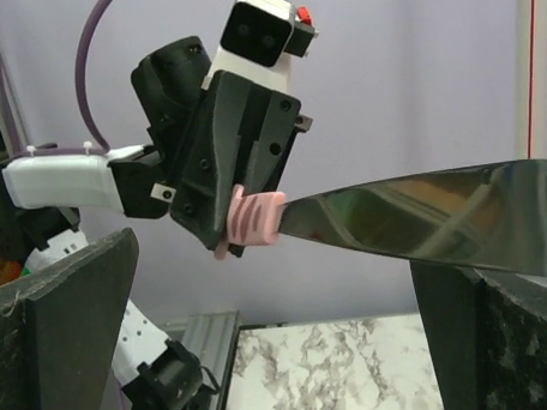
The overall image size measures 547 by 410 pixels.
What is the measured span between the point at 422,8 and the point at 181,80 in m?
0.466

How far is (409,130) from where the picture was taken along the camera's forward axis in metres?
0.746

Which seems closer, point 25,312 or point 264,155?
point 25,312

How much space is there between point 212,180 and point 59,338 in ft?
0.564

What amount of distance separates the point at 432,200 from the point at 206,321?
0.844 meters

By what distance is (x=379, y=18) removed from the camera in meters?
0.683

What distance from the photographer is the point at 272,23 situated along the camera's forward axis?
30.2cm

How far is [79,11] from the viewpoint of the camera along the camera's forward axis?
71.3 cm

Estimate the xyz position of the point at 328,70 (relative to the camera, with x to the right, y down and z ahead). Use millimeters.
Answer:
(85, -210, 719)

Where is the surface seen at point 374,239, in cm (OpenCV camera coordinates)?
(2.4, 0.8, 11.0)

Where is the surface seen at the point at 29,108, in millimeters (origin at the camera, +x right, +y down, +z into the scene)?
(-404, -160, 778)

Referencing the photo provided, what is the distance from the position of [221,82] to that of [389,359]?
0.586 metres

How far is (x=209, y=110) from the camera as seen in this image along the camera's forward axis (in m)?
0.290

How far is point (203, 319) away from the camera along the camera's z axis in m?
0.904

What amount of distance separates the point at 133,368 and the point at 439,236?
0.547 m

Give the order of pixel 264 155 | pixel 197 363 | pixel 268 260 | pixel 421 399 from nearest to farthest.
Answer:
pixel 264 155, pixel 197 363, pixel 421 399, pixel 268 260

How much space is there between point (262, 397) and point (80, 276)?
25.62 inches

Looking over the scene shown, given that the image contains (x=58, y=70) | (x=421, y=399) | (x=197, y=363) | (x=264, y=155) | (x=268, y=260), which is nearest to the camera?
(x=264, y=155)

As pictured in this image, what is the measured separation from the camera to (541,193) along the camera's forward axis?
7.4 cm

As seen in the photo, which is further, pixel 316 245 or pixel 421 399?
pixel 316 245

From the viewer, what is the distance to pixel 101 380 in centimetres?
12.8

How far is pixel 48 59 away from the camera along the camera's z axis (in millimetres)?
744

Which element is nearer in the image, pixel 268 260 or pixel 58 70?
pixel 58 70
